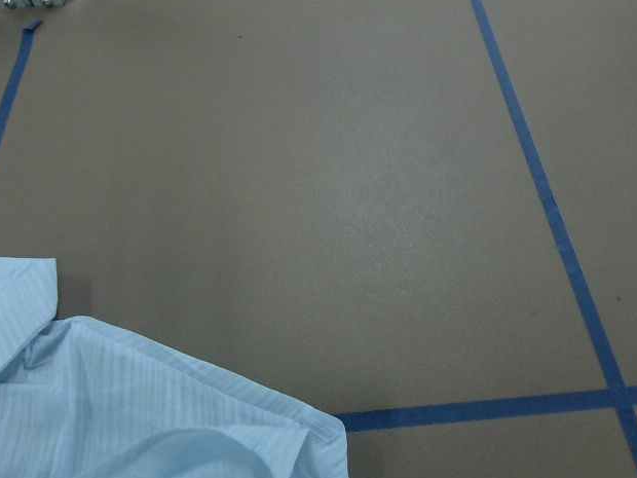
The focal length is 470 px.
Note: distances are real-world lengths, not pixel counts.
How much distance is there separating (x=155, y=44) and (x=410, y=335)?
32.3cm

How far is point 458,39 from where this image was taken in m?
0.408

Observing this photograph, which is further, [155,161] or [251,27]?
[251,27]

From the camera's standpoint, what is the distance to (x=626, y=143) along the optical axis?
1.151 feet

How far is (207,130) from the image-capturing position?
36.2 centimetres

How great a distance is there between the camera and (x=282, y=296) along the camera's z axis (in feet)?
0.968

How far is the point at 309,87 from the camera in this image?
38.2cm

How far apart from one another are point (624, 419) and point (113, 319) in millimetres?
297

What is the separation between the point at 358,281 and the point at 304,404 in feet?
0.270

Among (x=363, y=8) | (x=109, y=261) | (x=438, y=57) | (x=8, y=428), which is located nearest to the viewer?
(x=8, y=428)

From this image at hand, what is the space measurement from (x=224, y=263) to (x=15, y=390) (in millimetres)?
135

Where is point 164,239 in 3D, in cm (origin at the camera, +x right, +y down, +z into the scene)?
(-10.2, 0.0, 31.6)

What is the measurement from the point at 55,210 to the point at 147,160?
7.0 cm

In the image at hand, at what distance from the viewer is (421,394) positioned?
266 millimetres

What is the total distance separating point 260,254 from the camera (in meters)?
0.309

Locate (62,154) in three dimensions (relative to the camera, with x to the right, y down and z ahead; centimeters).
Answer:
(-18.9, -6.2, 35.1)

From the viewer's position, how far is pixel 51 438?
252mm

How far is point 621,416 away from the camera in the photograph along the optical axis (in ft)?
0.846

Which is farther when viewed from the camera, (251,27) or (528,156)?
(251,27)

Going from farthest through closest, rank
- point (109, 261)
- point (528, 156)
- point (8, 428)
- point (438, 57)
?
point (438, 57) → point (528, 156) → point (109, 261) → point (8, 428)

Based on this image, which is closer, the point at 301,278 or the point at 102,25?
the point at 301,278

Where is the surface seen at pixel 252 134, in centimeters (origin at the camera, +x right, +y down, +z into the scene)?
(-5.0, -7.9, 35.9)

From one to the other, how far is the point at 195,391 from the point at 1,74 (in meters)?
0.321
